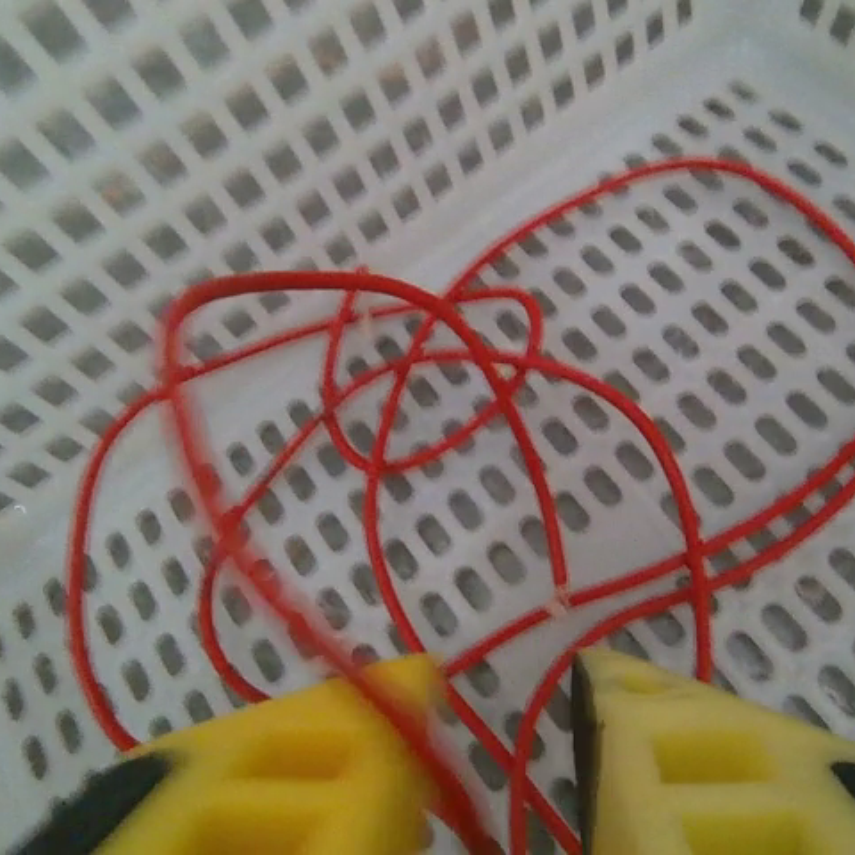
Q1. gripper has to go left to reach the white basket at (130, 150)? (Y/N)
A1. Y.

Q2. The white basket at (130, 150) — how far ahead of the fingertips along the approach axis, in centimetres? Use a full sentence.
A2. Looking down the gripper's axis, the fingertips are behind the white basket at (130, 150) by 7.8 centimetres.

